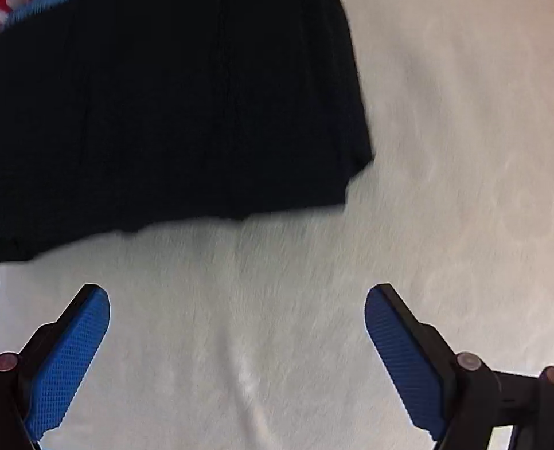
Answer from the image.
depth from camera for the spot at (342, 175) 15 centimeters
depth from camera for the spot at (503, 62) 17 centimeters
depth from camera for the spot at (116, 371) 21 centimeters
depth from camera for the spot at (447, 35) 18 centimeters
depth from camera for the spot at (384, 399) 17 centimeters
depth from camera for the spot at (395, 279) 18 centimeters
